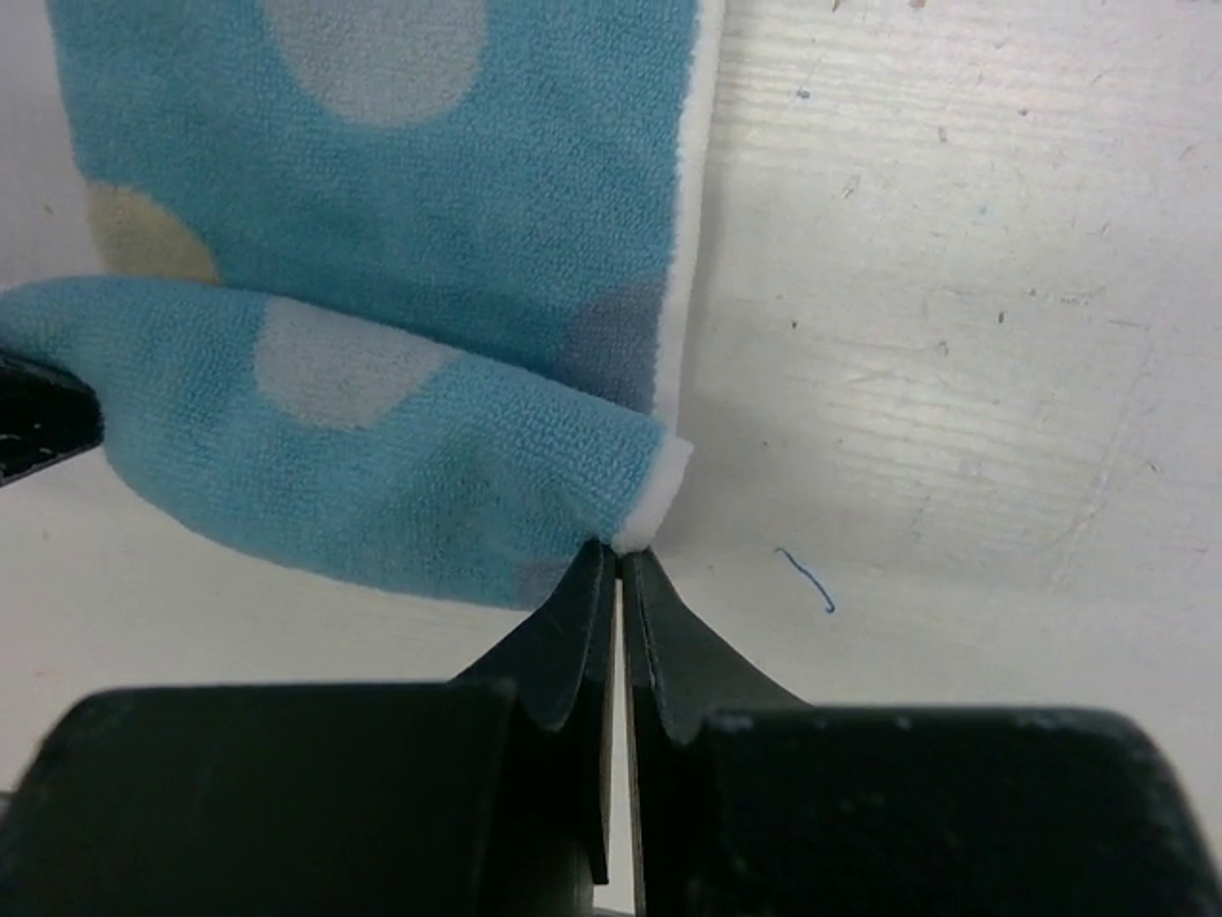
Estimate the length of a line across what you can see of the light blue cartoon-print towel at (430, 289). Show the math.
Real span ≈ 13.2 cm
Edge pixels: (108, 266), (683, 308)
Span in pixels = √((683 - 108)² + (308 - 266)²) = 577 px
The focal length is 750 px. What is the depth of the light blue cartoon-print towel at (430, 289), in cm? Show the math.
Depth = focal length · real span / span in pixels = 750 · 13.2 / 577 = 17.2 cm
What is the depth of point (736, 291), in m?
0.173
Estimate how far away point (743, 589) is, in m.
0.201
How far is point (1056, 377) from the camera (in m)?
0.172
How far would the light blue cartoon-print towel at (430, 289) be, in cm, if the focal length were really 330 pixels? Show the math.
Depth = focal length · real span / span in pixels = 330 · 13.2 / 577 = 7.5 cm
